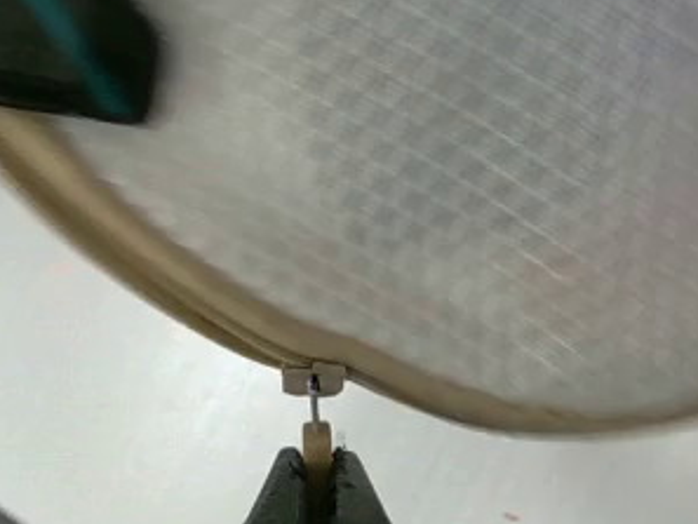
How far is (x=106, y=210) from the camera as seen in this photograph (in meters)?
0.13

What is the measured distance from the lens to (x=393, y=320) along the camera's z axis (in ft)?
0.44

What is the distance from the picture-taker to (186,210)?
13.2 centimetres

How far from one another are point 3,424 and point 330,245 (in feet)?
0.68

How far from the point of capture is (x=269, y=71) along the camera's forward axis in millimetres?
132

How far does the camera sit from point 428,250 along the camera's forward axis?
13.5 centimetres

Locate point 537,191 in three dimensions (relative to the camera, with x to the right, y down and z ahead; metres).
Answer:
(0.028, -0.010, 0.137)

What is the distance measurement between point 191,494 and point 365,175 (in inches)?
6.91

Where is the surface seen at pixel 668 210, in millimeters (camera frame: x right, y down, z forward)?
(49, -8, 143)

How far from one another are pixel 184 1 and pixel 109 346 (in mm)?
174

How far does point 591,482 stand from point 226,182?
156mm

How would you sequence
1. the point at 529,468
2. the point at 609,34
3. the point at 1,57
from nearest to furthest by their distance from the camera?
the point at 1,57 < the point at 609,34 < the point at 529,468

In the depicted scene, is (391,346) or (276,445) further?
(276,445)

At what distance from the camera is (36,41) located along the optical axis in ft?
0.39

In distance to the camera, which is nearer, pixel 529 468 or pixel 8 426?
pixel 529 468

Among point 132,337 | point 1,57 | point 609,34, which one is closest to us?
point 1,57

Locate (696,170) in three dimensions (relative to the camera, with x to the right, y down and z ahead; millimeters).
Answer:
(53, -14, 143)

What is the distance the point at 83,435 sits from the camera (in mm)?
289

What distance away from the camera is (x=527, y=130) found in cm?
13.6

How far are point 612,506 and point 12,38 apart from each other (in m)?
0.19

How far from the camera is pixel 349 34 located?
0.13 m

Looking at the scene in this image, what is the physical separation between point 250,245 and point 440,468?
0.470 ft

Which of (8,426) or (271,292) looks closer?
(271,292)
